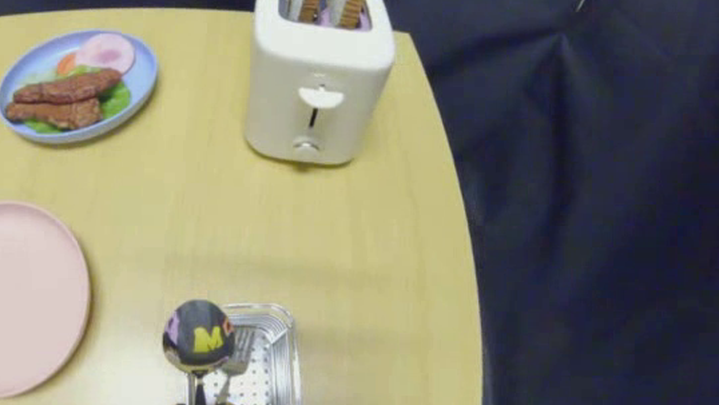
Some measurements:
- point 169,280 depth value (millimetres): 356
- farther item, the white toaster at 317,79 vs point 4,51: point 4,51
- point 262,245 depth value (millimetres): 405
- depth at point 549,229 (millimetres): 896
